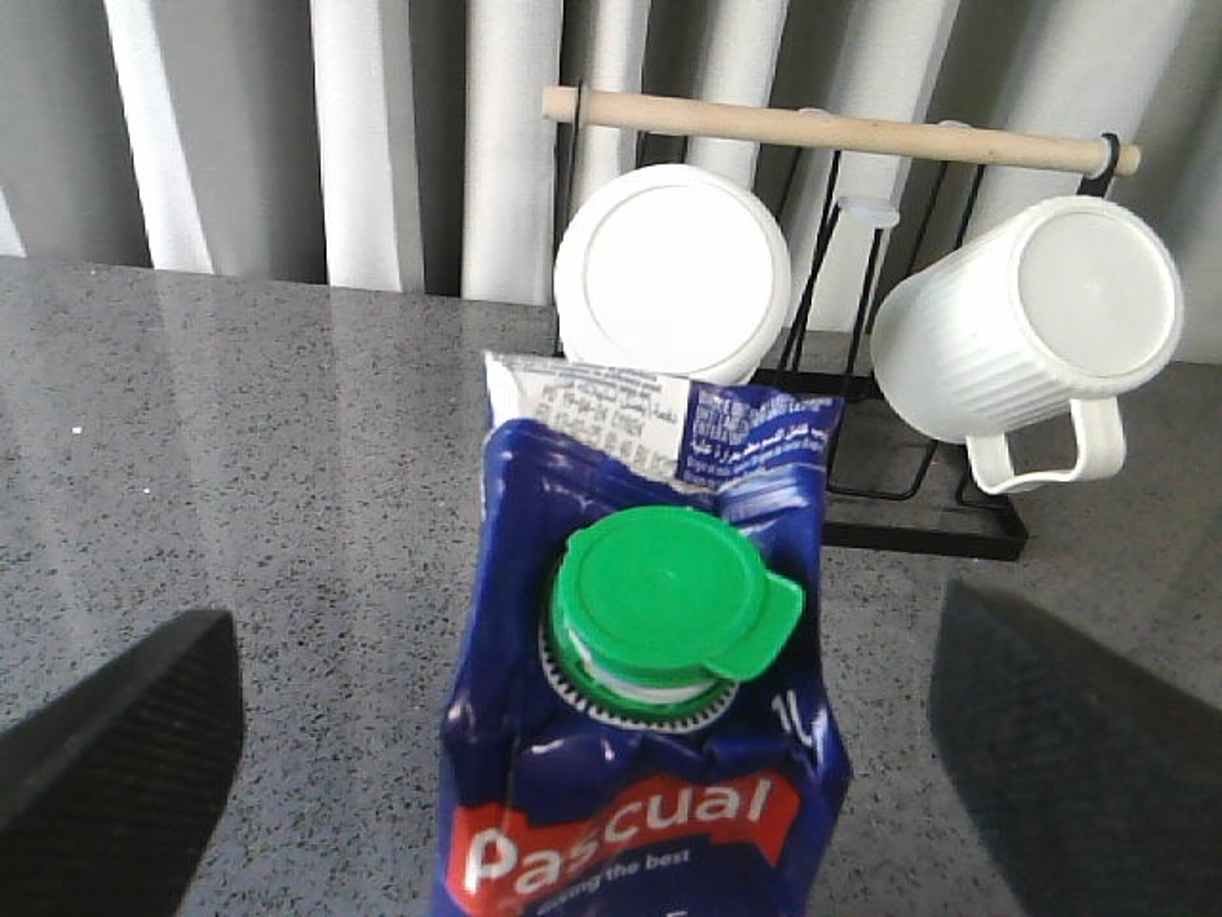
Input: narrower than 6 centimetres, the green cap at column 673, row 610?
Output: Yes.
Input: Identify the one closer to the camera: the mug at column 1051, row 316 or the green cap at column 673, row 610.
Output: The green cap.
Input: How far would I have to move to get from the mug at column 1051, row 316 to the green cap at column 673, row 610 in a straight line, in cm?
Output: 25.7 centimetres.
